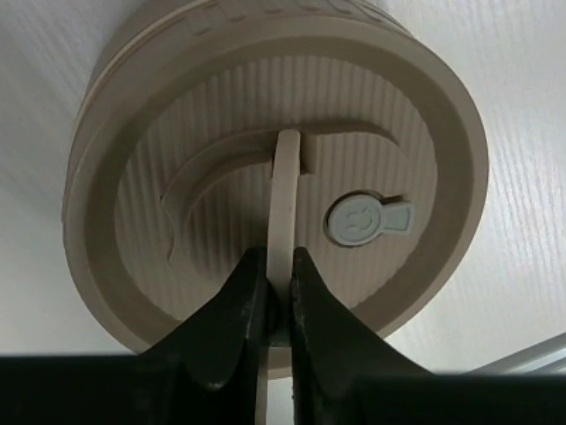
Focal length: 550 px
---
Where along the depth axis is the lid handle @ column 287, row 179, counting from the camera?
0.129 m.
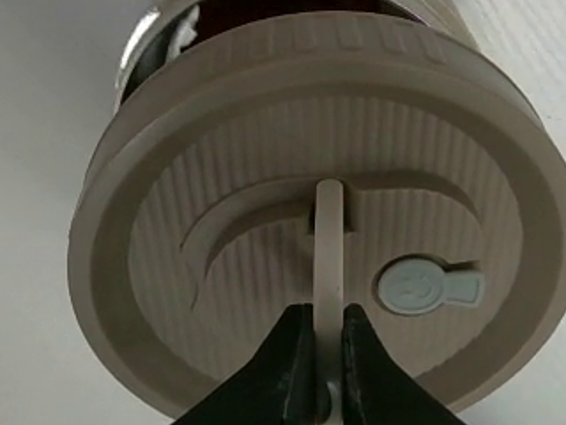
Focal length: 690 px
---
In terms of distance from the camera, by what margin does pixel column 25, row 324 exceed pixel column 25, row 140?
0.053 m.
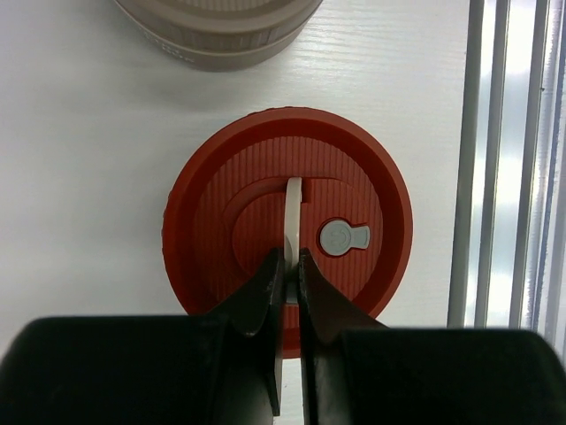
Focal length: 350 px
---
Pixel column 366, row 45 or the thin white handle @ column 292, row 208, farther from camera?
Pixel column 366, row 45.
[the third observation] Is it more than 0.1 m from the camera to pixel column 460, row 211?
Yes.
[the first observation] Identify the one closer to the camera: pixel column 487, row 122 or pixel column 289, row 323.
Pixel column 289, row 323.
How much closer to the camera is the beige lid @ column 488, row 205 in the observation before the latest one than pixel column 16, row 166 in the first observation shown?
0.038 m.
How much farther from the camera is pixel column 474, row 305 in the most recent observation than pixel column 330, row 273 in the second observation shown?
0.116 m.
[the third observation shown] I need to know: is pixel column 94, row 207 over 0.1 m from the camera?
Yes.
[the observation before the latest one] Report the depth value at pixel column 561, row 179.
0.146 m.
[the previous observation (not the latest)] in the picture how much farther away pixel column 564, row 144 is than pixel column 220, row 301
0.094 m.
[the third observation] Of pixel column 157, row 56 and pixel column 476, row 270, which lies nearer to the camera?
Pixel column 157, row 56.
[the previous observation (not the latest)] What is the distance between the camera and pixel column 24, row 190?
0.280 m.
